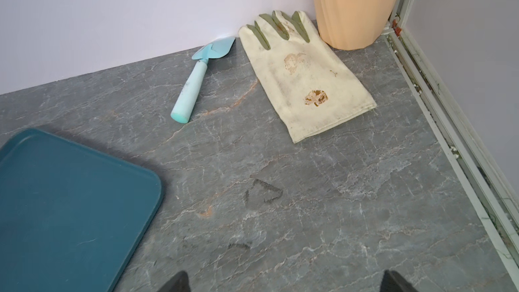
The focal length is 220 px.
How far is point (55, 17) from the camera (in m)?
0.34
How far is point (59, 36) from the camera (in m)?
0.36
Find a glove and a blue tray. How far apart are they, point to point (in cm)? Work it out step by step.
Glove: at (317, 94), depth ≈ 33.2 cm
Blue tray: at (60, 205), depth ≈ 31.2 cm
Offset across the image ≈ 39.2 cm
Depth offset = 33.2 − 31.2 = 2.0 cm
Distance = √(offset across the image² + depth offset²) = √(39.2² + 2.0²) = 39.3 cm
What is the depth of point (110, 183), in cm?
31.6
